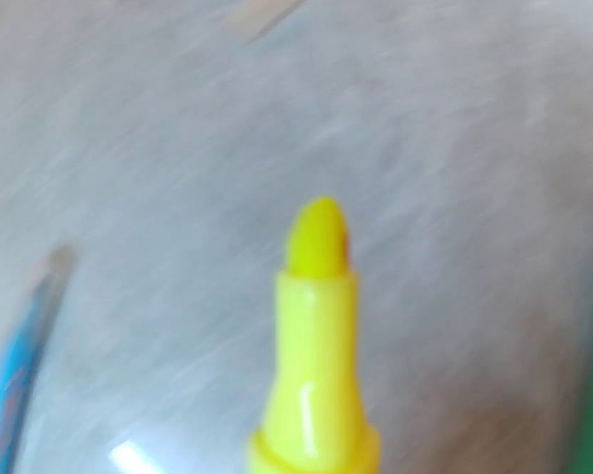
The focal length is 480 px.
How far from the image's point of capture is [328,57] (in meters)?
0.192

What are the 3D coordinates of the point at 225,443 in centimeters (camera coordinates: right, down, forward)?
(-2.4, 7.0, 15.2)

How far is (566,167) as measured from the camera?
15.9cm

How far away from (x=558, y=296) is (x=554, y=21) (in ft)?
0.421

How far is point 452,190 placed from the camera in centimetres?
16.4

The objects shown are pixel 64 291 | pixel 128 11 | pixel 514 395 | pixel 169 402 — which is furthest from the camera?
pixel 128 11

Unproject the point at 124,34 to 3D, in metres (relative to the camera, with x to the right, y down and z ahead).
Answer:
(-0.089, -0.108, 0.223)

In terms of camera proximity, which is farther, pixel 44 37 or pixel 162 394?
pixel 44 37

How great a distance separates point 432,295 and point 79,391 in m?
0.138

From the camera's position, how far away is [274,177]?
0.179 m

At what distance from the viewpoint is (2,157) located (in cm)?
21.6

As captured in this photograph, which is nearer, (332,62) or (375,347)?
(375,347)

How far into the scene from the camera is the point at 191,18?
0.216m

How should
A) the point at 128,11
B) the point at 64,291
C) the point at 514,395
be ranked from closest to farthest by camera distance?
the point at 514,395, the point at 64,291, the point at 128,11

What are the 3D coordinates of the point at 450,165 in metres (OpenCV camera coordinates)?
(0.056, -0.026, 0.167)

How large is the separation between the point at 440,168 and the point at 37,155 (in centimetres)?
18.5

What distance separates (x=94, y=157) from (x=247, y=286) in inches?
3.80

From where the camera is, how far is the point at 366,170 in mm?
173

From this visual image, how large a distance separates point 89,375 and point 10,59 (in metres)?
0.207

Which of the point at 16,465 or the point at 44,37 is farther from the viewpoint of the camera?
the point at 44,37

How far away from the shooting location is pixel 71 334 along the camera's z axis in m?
0.176

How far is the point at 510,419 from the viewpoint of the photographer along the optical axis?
137mm

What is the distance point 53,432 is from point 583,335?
20.5cm
